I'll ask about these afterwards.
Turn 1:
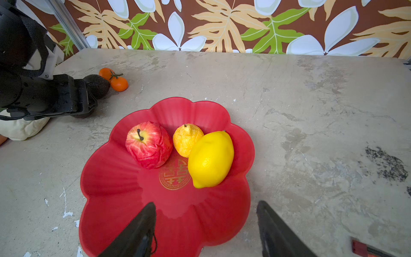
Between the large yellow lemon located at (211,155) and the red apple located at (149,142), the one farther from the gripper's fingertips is the red apple.
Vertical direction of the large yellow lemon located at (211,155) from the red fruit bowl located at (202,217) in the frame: up
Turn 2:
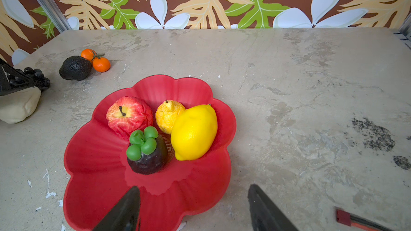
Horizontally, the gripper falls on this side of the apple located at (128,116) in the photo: right
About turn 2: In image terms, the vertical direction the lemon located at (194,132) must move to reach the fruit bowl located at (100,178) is down.
